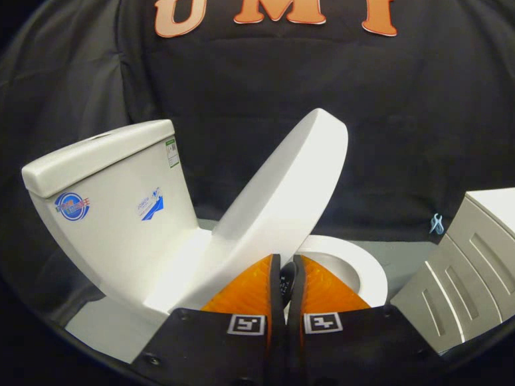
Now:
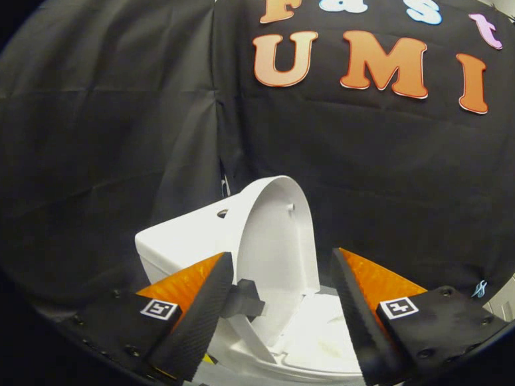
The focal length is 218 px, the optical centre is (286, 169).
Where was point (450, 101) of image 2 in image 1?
[352, 26]
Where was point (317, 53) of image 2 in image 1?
[212, 0]
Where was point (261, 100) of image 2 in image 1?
[162, 52]
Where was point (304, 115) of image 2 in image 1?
[201, 57]
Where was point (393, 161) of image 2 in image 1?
[295, 87]
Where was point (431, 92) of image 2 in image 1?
[330, 18]
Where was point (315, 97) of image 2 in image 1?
[211, 38]
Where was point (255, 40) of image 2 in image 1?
[157, 2]
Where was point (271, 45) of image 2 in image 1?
[171, 3]
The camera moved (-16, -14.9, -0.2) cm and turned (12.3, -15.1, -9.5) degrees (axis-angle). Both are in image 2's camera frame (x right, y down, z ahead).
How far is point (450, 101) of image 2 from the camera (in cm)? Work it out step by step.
In image 1: (352, 26)
Lens distortion: too large to triangulate
Depth by eye ≈ 77.6 cm
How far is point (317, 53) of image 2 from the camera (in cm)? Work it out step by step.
In image 1: (212, 0)
Lens distortion: too large to triangulate
Depth by eye ≈ 96.9 cm
